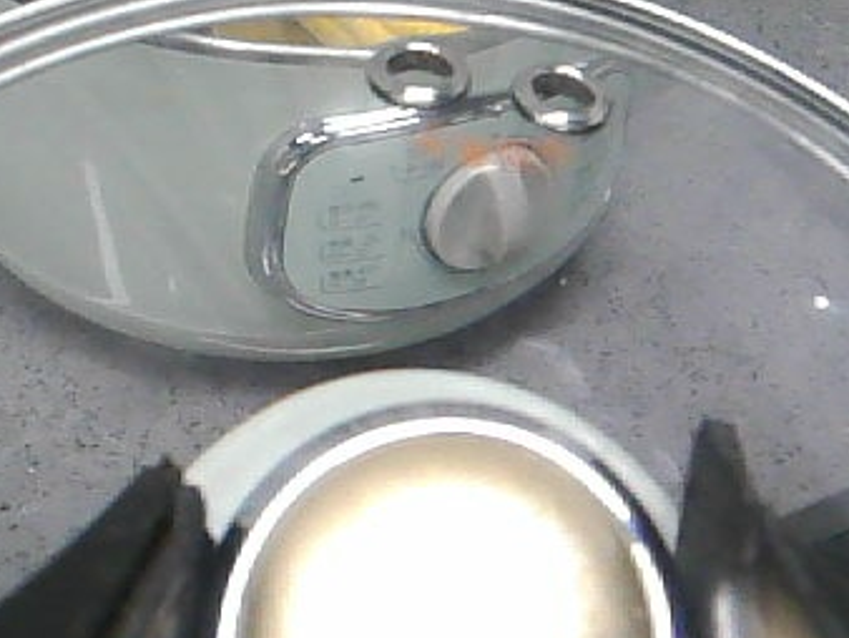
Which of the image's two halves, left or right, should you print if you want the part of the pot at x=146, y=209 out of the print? right
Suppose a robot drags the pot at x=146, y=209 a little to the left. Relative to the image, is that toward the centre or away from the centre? away from the centre
